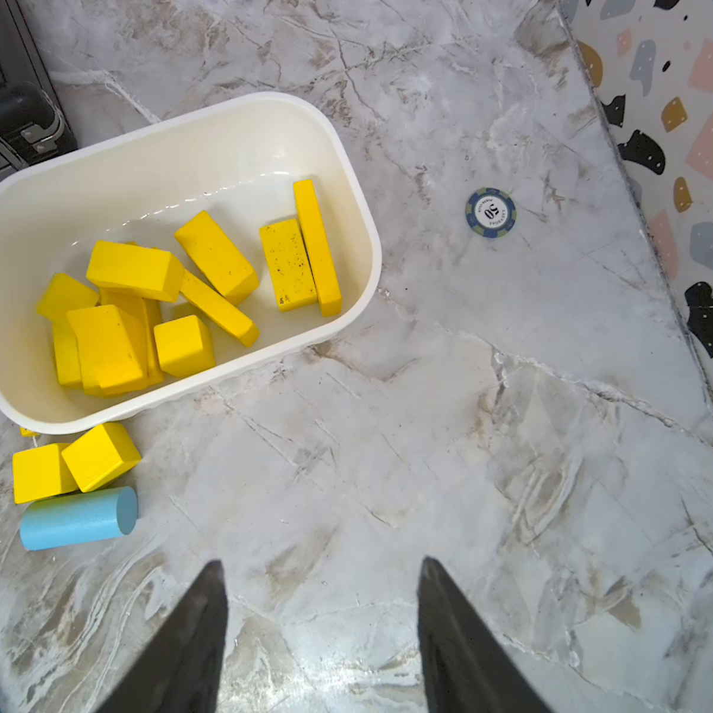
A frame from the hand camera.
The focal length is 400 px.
- Which vertical line of a 3x3 composition grid lies farther from the white bin at 222,159: right or left?
a) left
b) right
- b
- Going by the picture, should the white bin at 222,159 be shifted right or left to make it less off-centre?
a) left
b) right
- b
- Sweeping the blue poker chip at 492,214 farther from the blue cylinder at 79,518: fingers go on which side of the blue poker chip at 492,214, left or right, in the camera view?
a) left
b) right
- a
- After img = np.flipud(img), which side of the blue cylinder at 79,518 is the blue poker chip at 492,214 on, left or right?
a) right
b) left
- a
